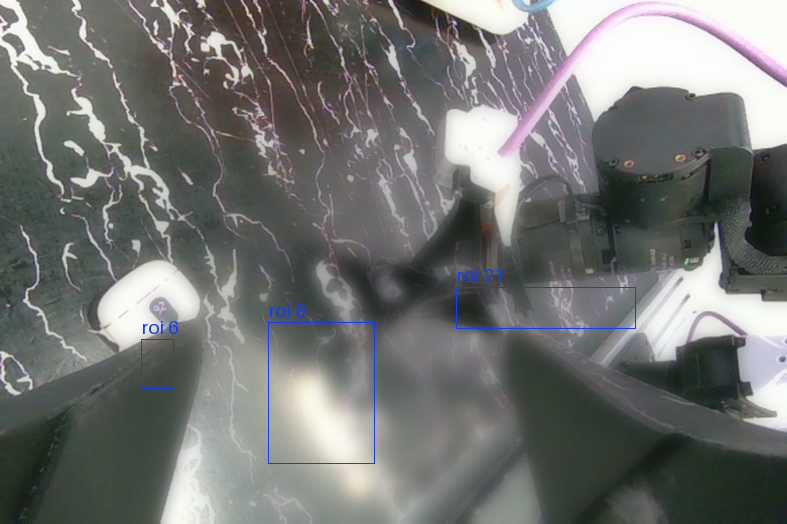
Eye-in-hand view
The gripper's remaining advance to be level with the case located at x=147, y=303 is 9.1 cm.
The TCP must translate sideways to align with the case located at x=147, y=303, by 11.7 cm left.
